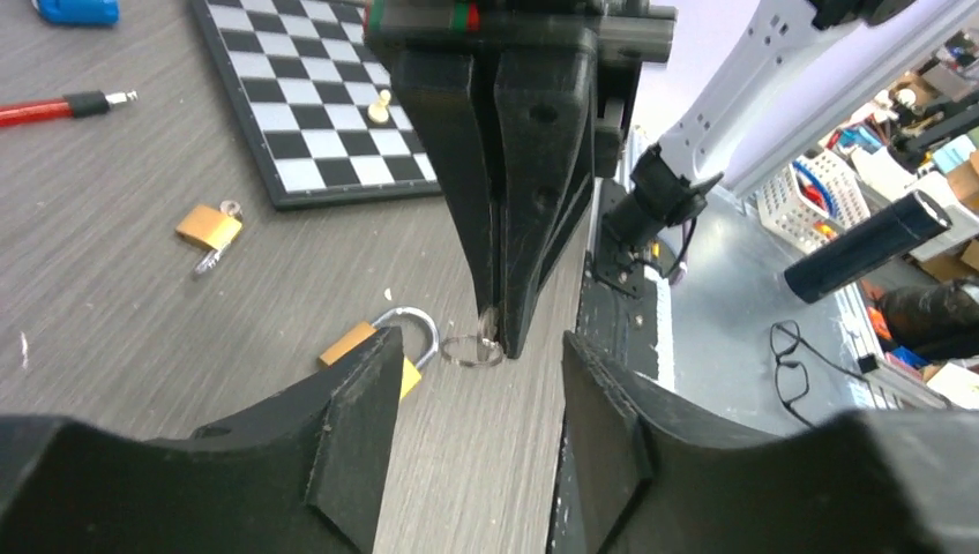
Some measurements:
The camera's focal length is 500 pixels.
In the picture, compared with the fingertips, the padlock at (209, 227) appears higher.
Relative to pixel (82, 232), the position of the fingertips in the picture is lower.
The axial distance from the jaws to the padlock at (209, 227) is 20 cm.
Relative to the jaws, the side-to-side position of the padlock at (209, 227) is 21 cm to the left.
